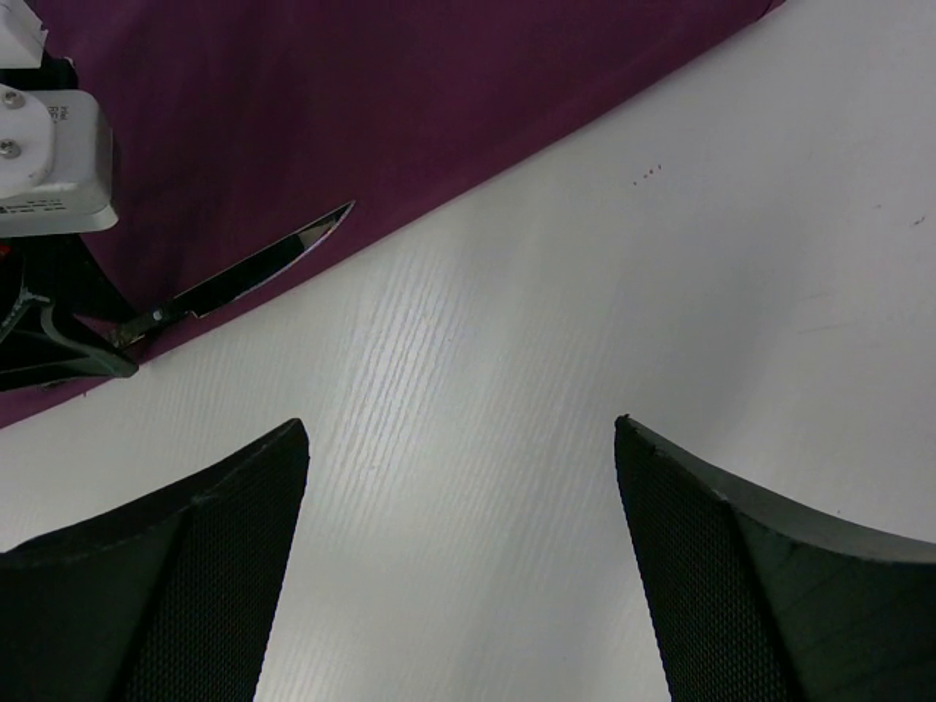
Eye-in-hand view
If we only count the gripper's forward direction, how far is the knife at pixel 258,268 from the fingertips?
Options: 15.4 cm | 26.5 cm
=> 15.4 cm
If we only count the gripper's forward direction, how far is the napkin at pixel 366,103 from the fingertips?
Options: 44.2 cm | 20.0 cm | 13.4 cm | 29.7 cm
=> 20.0 cm
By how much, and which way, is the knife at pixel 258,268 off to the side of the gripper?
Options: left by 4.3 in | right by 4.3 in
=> left by 4.3 in
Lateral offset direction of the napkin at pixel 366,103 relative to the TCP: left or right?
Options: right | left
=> left
